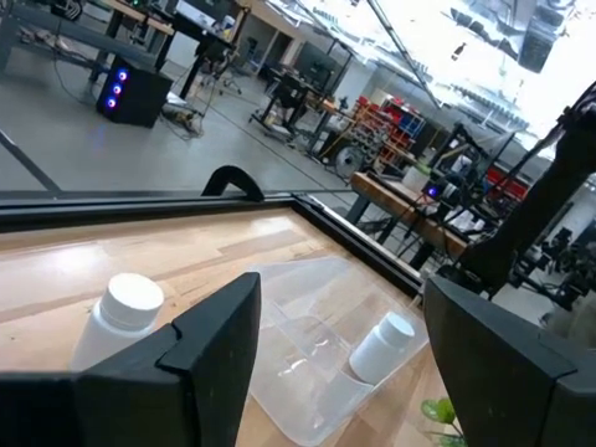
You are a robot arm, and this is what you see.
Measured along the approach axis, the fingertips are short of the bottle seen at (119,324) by 0.118 m.
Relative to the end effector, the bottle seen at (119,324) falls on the left.
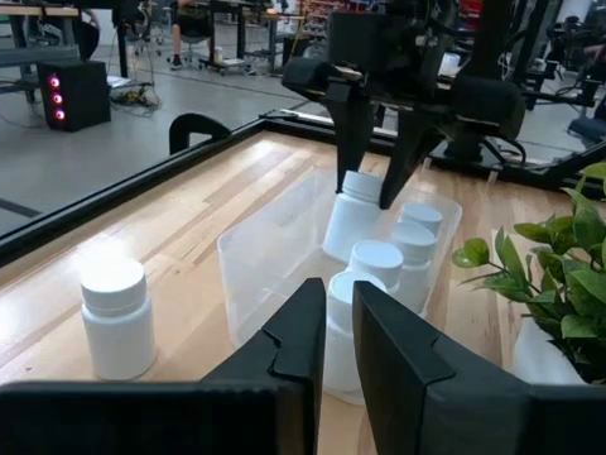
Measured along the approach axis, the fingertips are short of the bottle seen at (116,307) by 0.109 m.
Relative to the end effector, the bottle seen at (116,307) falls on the left.
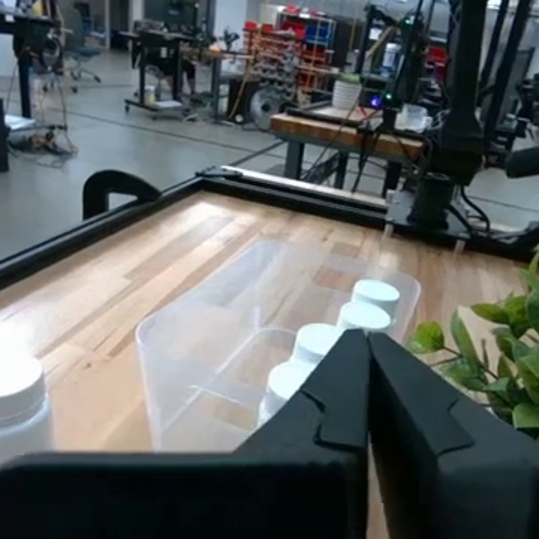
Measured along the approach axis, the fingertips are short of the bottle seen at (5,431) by 0.091 m.
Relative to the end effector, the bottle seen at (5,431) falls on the left.
